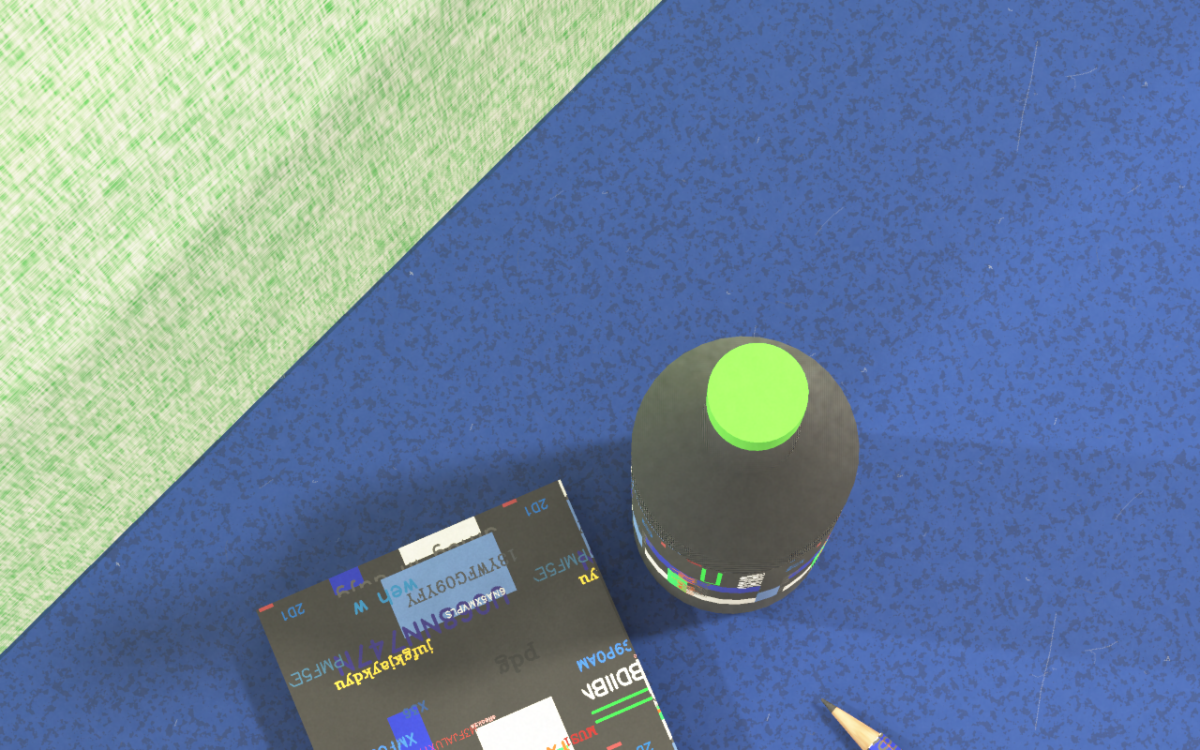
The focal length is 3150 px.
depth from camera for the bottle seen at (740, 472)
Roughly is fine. approx. 1.0 m
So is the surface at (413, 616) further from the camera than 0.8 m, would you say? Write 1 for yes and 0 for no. 1
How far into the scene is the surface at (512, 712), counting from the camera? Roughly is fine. approx. 1.2 m
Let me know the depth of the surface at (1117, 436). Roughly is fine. approx. 1.2 m
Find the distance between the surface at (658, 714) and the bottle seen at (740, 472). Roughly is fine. approx. 0.2 m
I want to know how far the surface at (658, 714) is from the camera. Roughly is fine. approx. 1.2 m
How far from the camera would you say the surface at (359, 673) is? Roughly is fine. approx. 1.2 m
